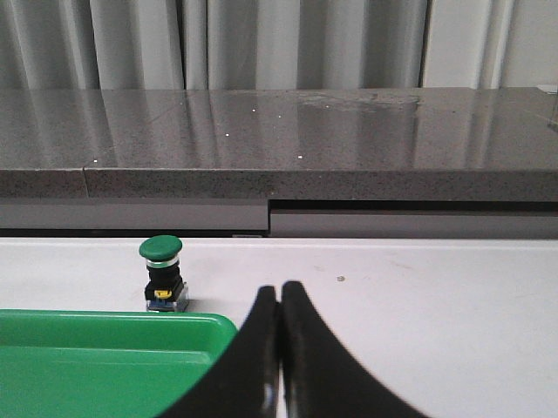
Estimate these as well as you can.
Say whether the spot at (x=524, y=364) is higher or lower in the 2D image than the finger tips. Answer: lower
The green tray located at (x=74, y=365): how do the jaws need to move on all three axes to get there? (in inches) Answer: 6.8 in to the left / 7.3 in down / 7.4 in forward
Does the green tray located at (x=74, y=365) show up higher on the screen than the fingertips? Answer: no
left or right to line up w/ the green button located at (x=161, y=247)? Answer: left
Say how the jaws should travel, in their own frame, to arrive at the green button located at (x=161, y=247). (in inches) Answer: 4.3 in to the left / 4.2 in down / 9.8 in forward
